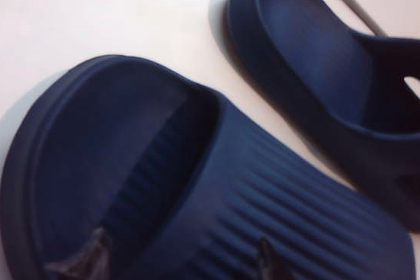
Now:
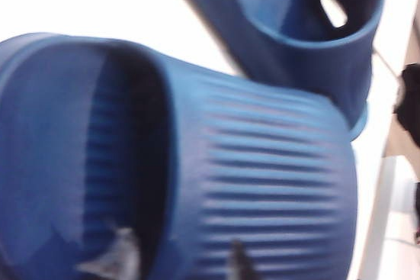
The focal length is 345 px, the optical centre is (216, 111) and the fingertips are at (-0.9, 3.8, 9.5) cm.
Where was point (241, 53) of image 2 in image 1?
[327, 144]
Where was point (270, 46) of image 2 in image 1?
[356, 140]
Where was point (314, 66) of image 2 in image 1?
[405, 155]
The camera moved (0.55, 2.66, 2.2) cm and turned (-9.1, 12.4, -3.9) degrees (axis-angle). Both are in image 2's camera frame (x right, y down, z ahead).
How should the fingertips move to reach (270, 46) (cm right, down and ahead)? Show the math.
Match in image 1: (356, 140)
Lens distortion: small
With the camera's turn undone = (356, 140) rotated by (9.1, -12.4, 3.9) degrees = (274, 91)
Shift in y = 91 − 46 = 45 px
Pixels from centre = 91 − 111 = -20 px
Depth = (focal length × move down − pixels from centre × move ahead) / shift = (345 × 2.66 − (-20) × 2.2) / 45 = (917.7 − (-44)) / 45 = 961.7 / 45 = 21.4 cm
Right of the camera = (x − centre x) × depth / focal length = (270 − 216) × 21.4 / 345 = 3.3 cm
Down from the camera = (y − centre y) × depth / focal length = (46 − 111) × 21.4 / 345 = -4.0 cm
Offset = (right, down, depth) − fingertips = (3.3, -4.0, 21.4) − (-0.9, 3.8, 9.5) = (4.2, -7.8, 11.9) cm
Is that point where the fingertips would close? no
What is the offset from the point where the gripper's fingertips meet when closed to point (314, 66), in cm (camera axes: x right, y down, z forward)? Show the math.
Match in image 1: (405, 155)
Lens distortion: small
With the camera's turn undone = (405, 155) rotated by (9.1, -12.4, 3.9) degrees = (314, 108)
Shift in y = 108 − 66 = 42 px
Pixels from centre = 108 − 111 = -3 px
Depth = (focal length × move down − pixels from centre × move ahead) / shift = (345 × 2.66 − (-3) × 2.2) / 42 = (917.7 − (-6.6)) / 42 = 924.3 / 42 = 22.0 cm
Right of the camera = (x − centre x) × depth / focal length = (314 − 216) × 22.0 / 345 = 6.2 cm
Down from the camera = (y − centre y) × depth / focal length = (66 − 111) × 22.0 / 345 = -2.9 cm
Offset = (right, down, depth) − fingertips = (6.2, -2.9, 22.0) − (-0.9, 3.8, 9.5) = (7.1, -6.7, 12.5) cm
Is that point where the fingertips would close? no
